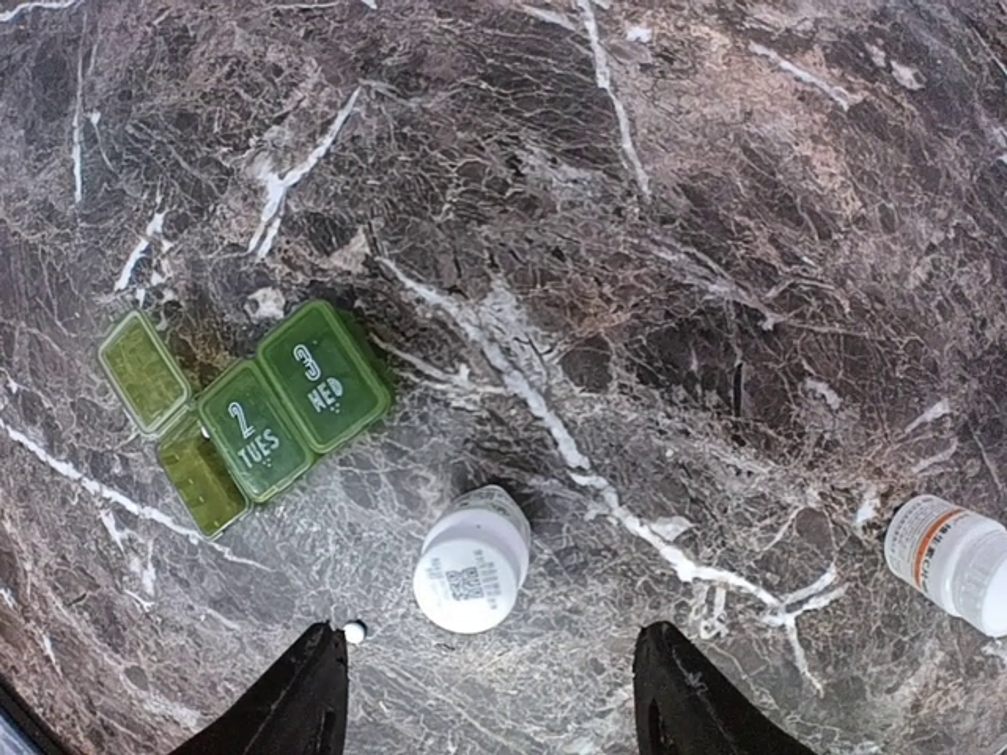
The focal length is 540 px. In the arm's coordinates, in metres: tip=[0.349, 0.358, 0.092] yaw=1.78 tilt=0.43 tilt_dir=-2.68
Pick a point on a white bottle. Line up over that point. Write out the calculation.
White bottle: at (946, 549)
Going straight down, the gripper lands at: (504, 594)
Gap right in the image ~ 0.137 m
Gap up in the image ~ -0.001 m
Image right, in the arm's axes = (cos(yaw), sin(yaw)) = (cos(1.78), sin(1.78)) = (-0.208, 0.978)
Image up, in the arm's axes = (-sin(yaw), cos(yaw)) = (-0.978, -0.208)
Move = gap right * image right + gap up * image up = 0.137 * (-0.208, 0.978) + (-0.001) * (-0.978, -0.208) = (-0.028, 0.134) m
New position = tip + move = (0.349, 0.358) + (-0.028, 0.134) = (0.321, 0.492) m
Distance to move = sqrt((-0.028)**2 + 0.134**2) = 0.137 m
Lined up to begin with (within 0.02 m)? 0.137 >= 0.02, so no
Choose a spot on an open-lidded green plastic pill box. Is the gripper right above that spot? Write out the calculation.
Open-lidded green plastic pill box: at (239, 444)
Going straight down, the gripper lands at: (504, 594)
Gap right in the image ~ -0.085 m
Gap up in the image ~ 0.029 m
Image right, in the arm's axes = (cos(yaw), sin(yaw)) = (cos(1.78), sin(1.78)) = (-0.208, 0.978)
Image up, in the arm's axes = (-sin(yaw), cos(yaw)) = (-0.978, -0.208)
Move = gap right * image right + gap up * image up = -0.085 * (-0.208, 0.978) + 0.029 * (-0.978, -0.208) = (-0.011, -0.089) m
New position = tip + move = (0.349, 0.358) + (-0.011, -0.089) = (0.338, 0.269) m
Distance to move = sqrt((-0.011)**2 + (-0.089)**2) = 0.090 m
Lined up (within 0.02 m)? 0.090 >= 0.02, so no
